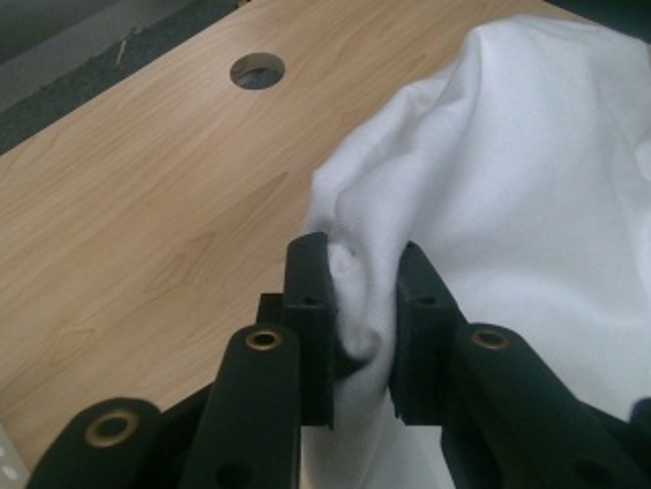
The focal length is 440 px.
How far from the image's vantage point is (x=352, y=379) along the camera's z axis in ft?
0.287

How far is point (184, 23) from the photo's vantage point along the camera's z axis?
1.374 meters

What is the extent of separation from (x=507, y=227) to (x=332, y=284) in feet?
0.148

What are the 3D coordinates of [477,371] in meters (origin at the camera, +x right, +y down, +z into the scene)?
(0.022, 0.018, 0.065)

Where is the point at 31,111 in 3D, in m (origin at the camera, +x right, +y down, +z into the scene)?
(-0.831, -0.377, 1.190)

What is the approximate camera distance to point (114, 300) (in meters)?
0.280

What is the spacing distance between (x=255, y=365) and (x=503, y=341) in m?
0.040

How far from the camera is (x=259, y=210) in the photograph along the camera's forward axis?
0.314 meters

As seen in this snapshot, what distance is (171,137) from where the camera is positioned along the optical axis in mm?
351

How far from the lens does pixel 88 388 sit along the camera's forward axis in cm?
25.3

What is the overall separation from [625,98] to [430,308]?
105 millimetres

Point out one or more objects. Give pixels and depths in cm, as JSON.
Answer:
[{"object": "cloth", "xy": [546, 172], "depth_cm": 10.5}]

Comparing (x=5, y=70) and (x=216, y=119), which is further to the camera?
(x=5, y=70)

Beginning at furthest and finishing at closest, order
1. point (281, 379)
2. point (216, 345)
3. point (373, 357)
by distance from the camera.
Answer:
1. point (216, 345)
2. point (373, 357)
3. point (281, 379)

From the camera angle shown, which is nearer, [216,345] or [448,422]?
[448,422]

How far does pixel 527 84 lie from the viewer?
109mm

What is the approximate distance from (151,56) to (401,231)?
4.741ft

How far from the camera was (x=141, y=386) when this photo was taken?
0.253 m
